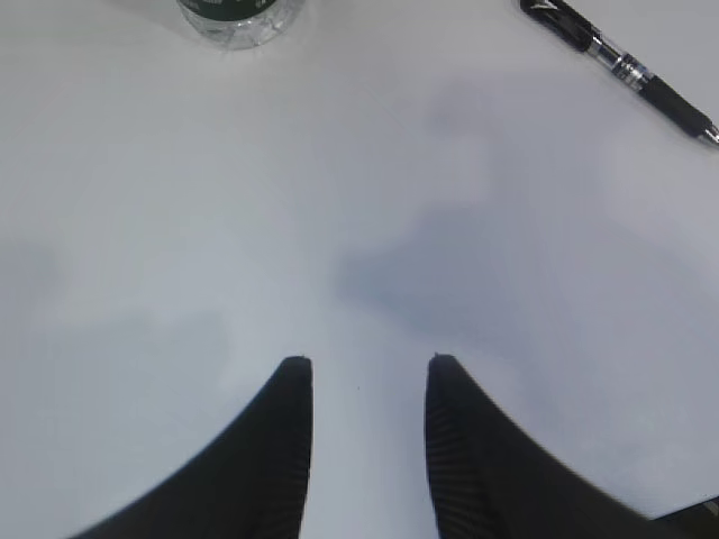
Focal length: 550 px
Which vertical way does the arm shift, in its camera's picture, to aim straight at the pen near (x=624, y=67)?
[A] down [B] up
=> B
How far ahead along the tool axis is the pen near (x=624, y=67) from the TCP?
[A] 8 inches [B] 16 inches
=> A
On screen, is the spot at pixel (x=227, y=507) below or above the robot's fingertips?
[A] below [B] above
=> A
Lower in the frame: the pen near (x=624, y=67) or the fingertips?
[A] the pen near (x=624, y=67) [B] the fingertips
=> B
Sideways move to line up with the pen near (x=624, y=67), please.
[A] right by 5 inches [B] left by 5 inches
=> A
